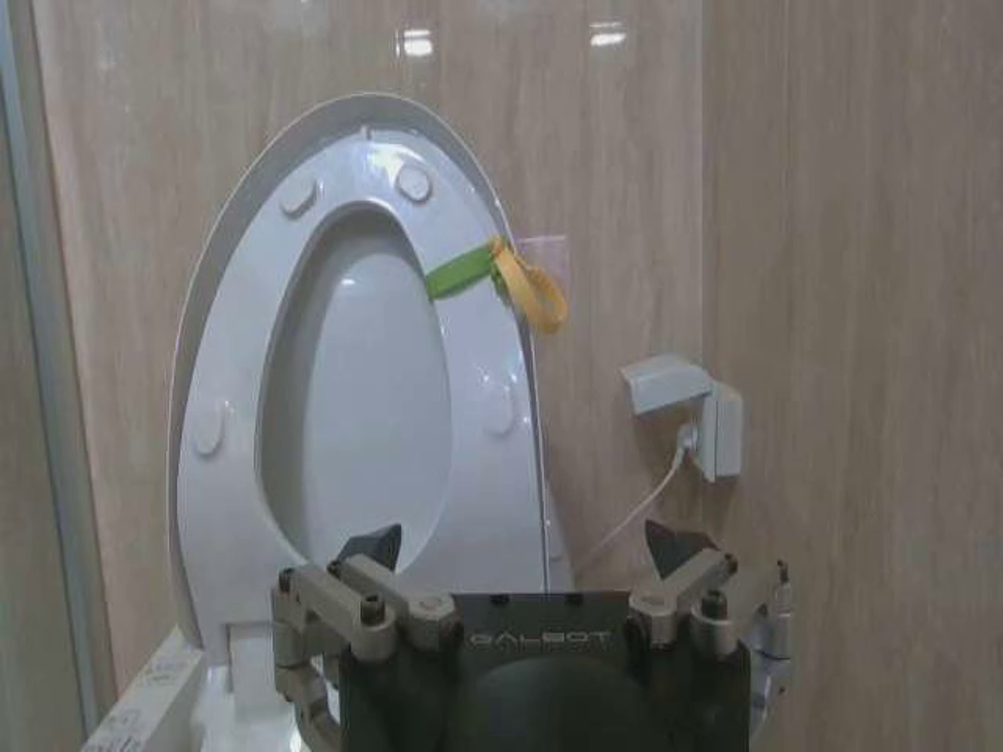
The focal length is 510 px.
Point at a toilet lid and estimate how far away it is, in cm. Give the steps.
Location: (347, 406)
Opposite edges: (171, 389), (530, 356)
Span in the image = √((530 - 171)² + (389 - 356)²) = 361 px
Real span ≈ 36.6 cm
Distance = focal length · real span / span in the image = 510 · 36.6 / 361 = 51.7 cm
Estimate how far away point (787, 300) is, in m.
0.641
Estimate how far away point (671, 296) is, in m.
0.801
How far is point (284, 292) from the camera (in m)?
0.532
